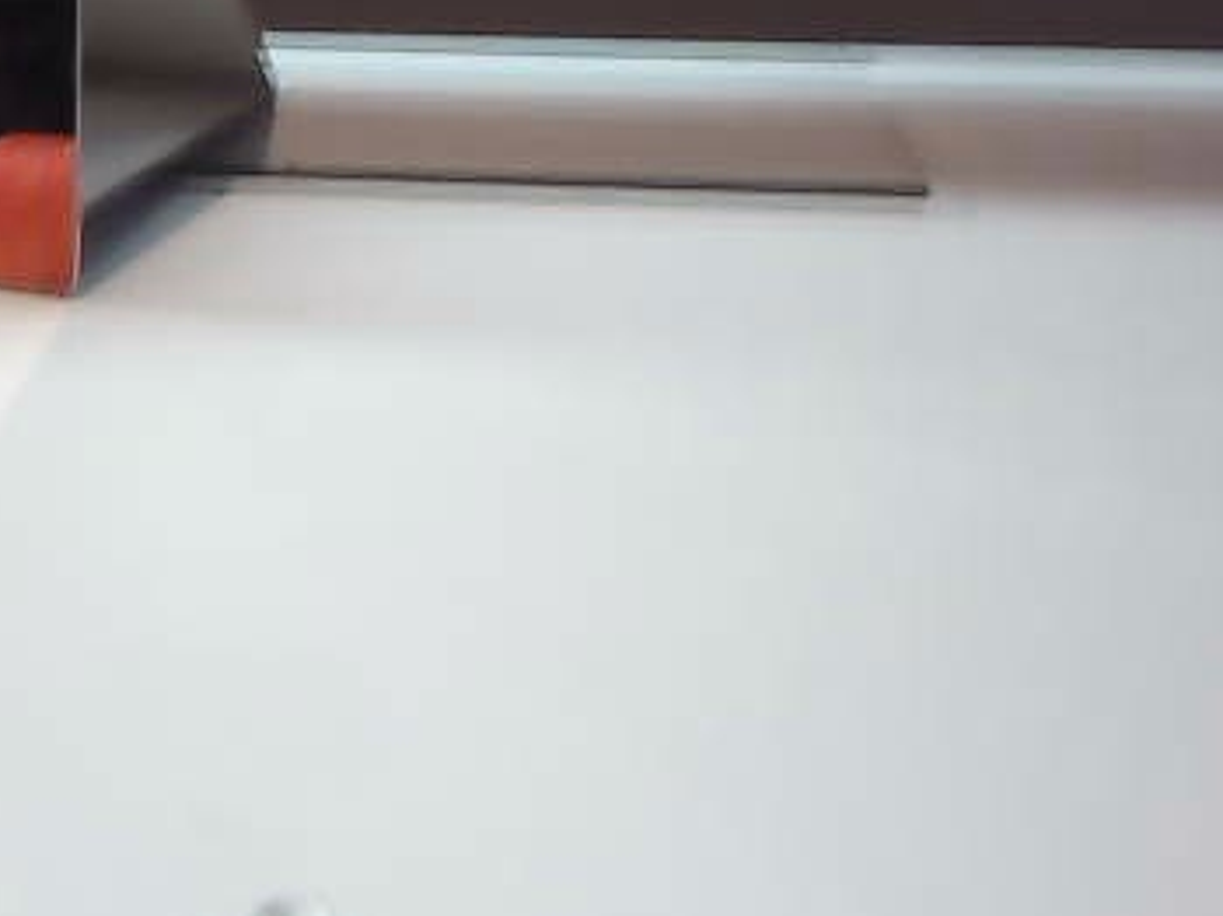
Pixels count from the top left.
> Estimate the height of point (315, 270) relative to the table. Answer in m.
It's 0.000 metres up.
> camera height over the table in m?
It's 0.236 metres up.
